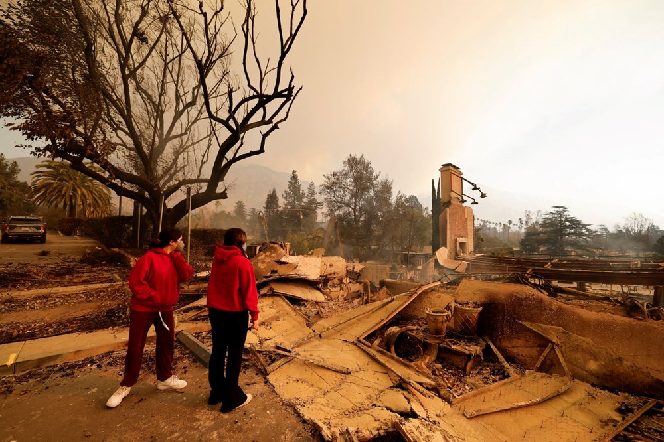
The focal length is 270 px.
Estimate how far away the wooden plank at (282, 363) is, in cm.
384.4
